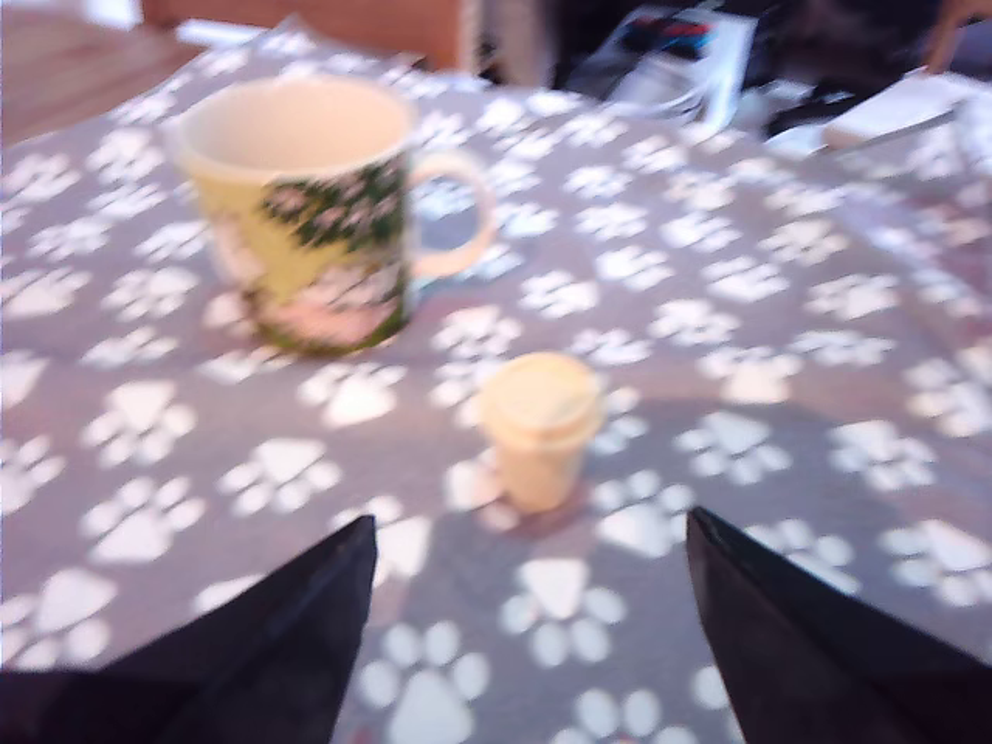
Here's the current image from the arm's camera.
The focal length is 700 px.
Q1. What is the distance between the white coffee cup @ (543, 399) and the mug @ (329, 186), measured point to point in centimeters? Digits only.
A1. 9.6

